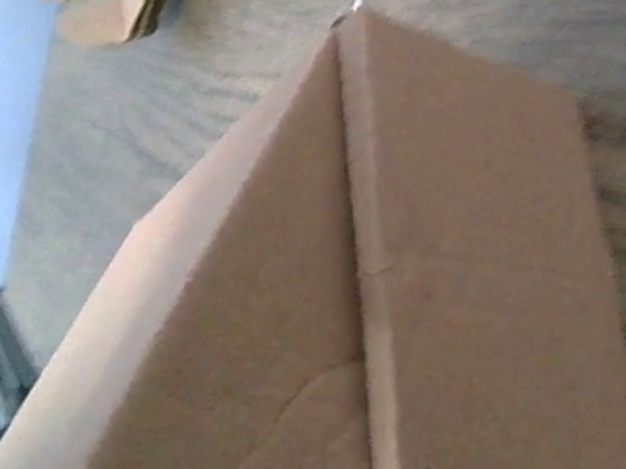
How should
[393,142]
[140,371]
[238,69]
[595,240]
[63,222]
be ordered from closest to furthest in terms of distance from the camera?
1. [140,371]
2. [393,142]
3. [595,240]
4. [238,69]
5. [63,222]

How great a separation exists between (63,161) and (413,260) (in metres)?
0.508

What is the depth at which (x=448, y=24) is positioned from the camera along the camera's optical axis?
0.692 ft

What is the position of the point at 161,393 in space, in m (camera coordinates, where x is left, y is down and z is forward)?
(0.021, 0.023, 0.111)

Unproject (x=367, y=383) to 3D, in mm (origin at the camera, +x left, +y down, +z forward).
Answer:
(-9, 23, 120)

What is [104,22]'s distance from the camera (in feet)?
1.360

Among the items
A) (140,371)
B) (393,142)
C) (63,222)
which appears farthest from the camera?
(63,222)

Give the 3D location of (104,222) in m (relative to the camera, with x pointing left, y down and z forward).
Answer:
(0.123, -0.007, 0.473)

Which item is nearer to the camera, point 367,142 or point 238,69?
point 367,142

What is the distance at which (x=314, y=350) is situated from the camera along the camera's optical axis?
121 millimetres

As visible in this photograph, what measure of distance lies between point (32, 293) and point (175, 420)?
550 mm

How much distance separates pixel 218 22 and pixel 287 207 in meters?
0.253

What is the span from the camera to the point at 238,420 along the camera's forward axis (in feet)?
0.373

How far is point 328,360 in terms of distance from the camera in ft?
0.398

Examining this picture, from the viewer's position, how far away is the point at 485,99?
0.488 ft

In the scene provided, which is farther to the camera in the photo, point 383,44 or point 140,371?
point 383,44

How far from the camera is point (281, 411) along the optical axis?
0.116m

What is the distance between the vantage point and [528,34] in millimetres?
183

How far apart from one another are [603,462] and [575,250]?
1.62 inches

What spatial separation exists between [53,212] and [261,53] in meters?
0.330

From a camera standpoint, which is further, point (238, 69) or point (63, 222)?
point (63, 222)

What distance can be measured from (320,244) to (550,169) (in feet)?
0.182

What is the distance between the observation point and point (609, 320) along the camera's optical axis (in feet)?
0.481
